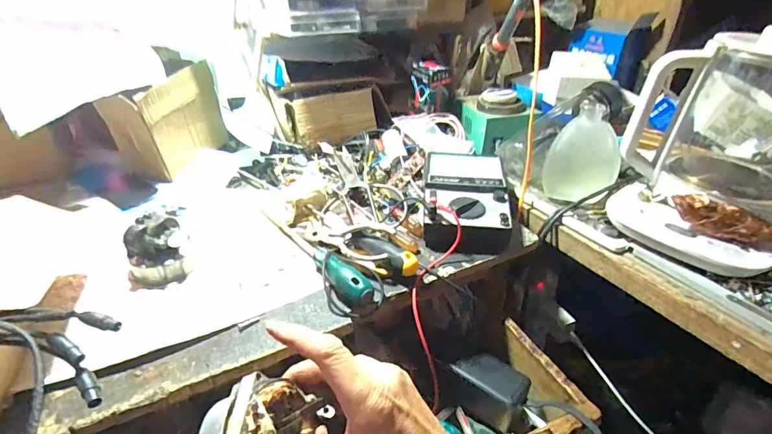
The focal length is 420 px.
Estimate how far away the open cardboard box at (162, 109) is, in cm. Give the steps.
Opposite edges: (114, 143), (213, 76)
Physical size ≈ 18.7 cm
Size in the image = sqrt((213 - 114)^2 + (143 - 76)^2) = 120 px
Distance = focal length * physical size / size in the image = 420 * 18.7 / 120 = 65.5 cm
